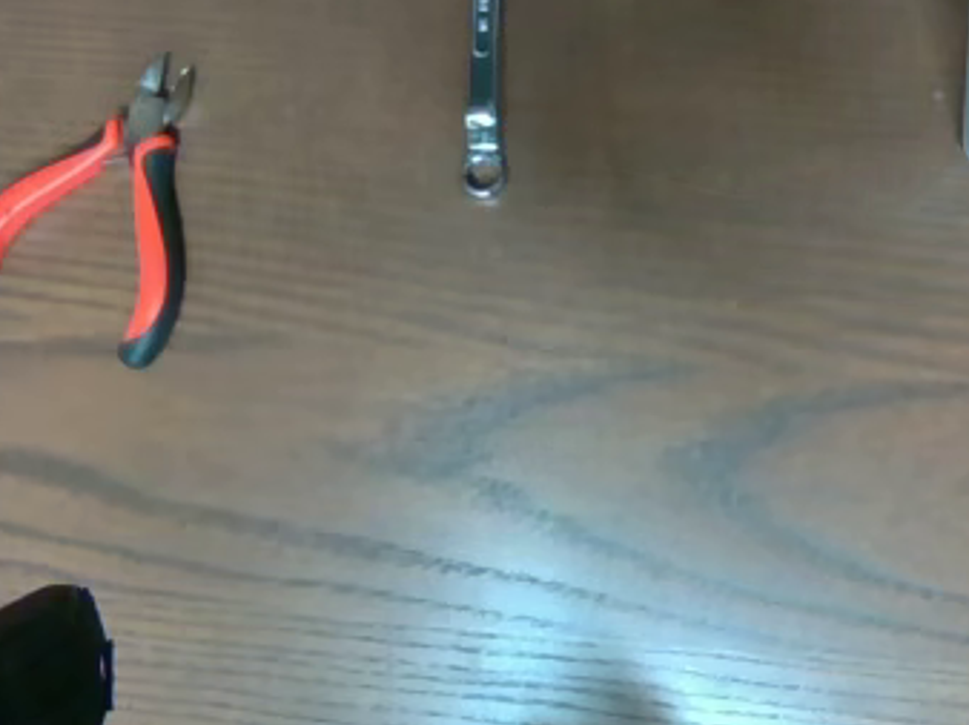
How far to the left or right of where the gripper is pointing is the pliers? Left 15.3 cm.
How far is the silver wrench displaced sideways from the gripper fingers? Left 2.6 cm.
Along the gripper's forward direction, how far do the fingertips have left to the pliers? About 25.7 cm.
